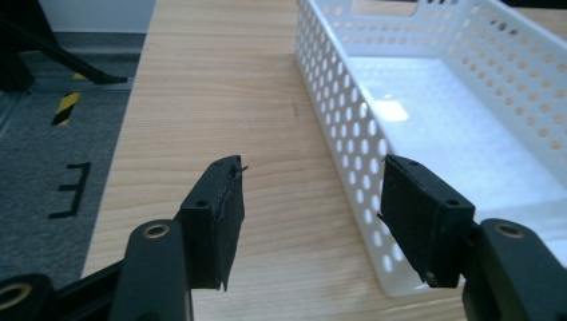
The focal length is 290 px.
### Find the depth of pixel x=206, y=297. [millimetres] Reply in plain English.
It's about 161 millimeters away.

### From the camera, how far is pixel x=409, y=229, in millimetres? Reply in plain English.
That's 86 millimeters.

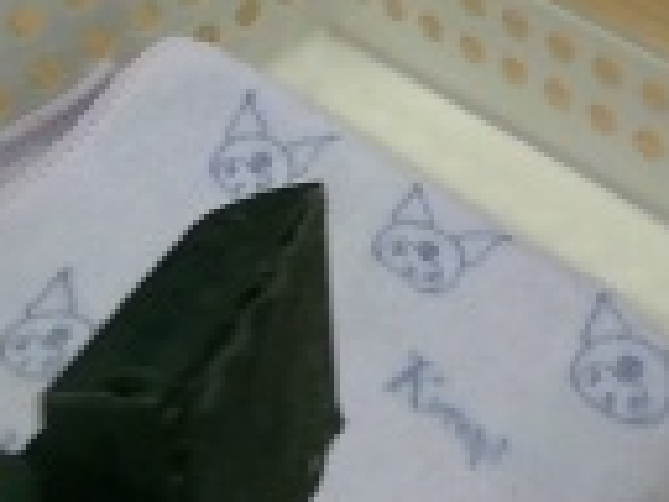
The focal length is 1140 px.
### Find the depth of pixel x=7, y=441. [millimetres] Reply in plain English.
It's about 237 millimeters away.

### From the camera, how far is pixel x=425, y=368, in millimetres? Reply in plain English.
That's 230 millimeters.

